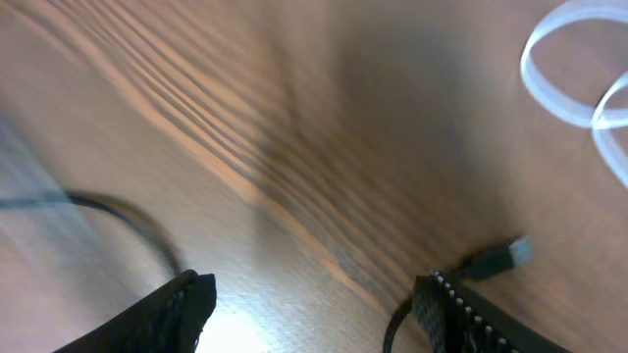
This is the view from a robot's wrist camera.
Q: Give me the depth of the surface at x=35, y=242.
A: 165 mm
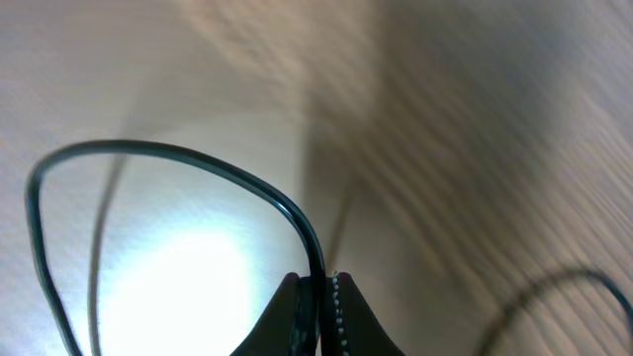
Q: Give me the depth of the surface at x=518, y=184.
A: 192 mm
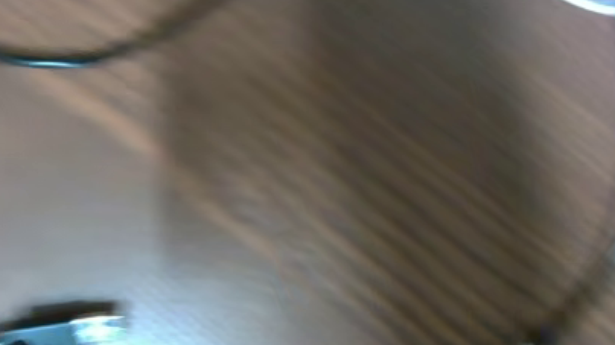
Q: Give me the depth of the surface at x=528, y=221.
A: 236 mm
